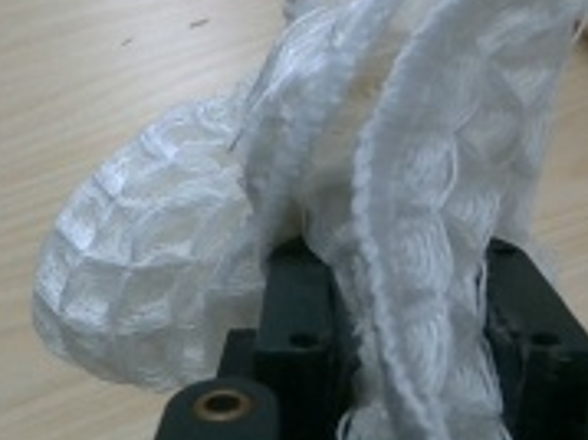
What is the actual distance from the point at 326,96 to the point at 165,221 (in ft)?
0.138

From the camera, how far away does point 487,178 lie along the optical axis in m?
0.096

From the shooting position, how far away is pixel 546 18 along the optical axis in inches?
3.63

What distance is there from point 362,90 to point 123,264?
0.176 feet

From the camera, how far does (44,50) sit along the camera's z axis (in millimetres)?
328

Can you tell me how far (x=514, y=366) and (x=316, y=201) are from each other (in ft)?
0.121

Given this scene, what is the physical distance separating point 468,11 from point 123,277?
0.238ft

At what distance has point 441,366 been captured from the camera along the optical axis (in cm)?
8.0

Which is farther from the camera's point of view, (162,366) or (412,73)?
(162,366)

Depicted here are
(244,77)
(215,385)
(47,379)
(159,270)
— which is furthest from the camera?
(244,77)

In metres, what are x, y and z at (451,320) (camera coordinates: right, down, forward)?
(0.019, 0.012, 0.085)

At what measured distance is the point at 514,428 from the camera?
0.259 ft

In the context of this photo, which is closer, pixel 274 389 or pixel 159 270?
pixel 274 389

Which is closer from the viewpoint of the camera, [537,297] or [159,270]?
[537,297]

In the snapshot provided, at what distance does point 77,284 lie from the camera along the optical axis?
0.420ft

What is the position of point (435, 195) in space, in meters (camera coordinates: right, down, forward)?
(0.018, -0.003, 0.091)

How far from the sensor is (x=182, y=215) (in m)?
0.124

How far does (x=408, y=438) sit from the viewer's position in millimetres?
73

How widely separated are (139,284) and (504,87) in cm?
6.9

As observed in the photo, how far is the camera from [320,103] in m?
0.097

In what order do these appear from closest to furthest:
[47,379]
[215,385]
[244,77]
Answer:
[215,385] → [47,379] → [244,77]

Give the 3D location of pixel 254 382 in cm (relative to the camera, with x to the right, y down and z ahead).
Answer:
(-0.4, 1.9, 8.2)

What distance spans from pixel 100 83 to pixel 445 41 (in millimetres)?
240
